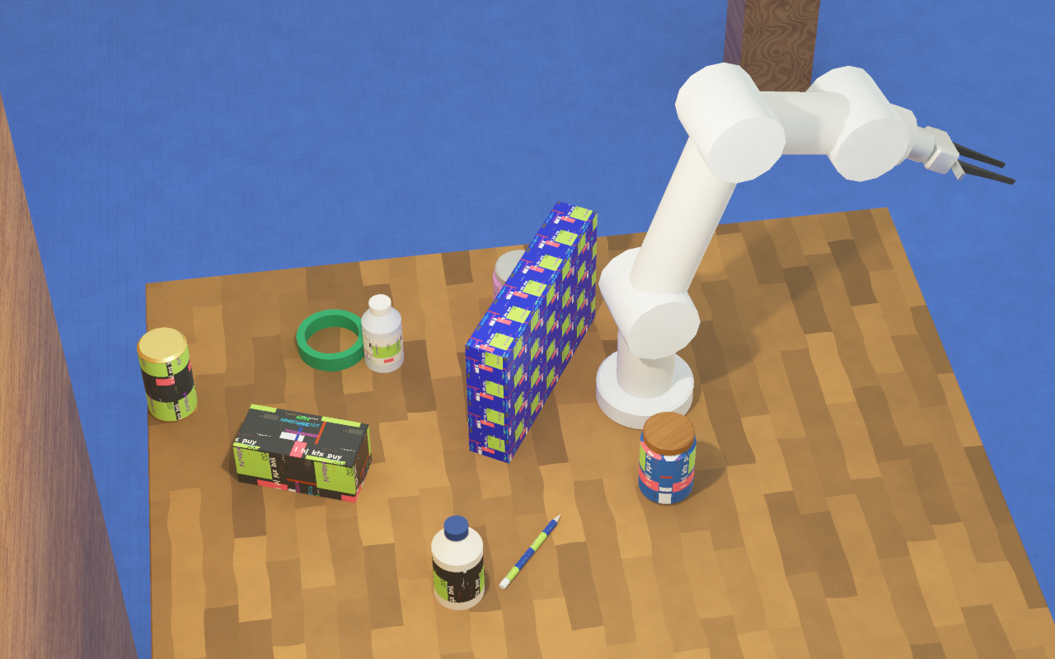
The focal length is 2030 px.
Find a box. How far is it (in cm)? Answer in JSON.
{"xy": [302, 453], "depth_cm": 261.1}
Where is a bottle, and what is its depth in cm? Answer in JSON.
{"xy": [457, 564], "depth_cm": 246.2}
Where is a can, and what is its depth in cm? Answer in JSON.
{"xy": [166, 374], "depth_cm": 268.1}
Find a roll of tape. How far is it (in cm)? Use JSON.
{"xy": [328, 321], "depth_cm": 286.7}
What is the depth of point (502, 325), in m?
2.589
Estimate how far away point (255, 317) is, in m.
2.891
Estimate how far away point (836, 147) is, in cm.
252.7
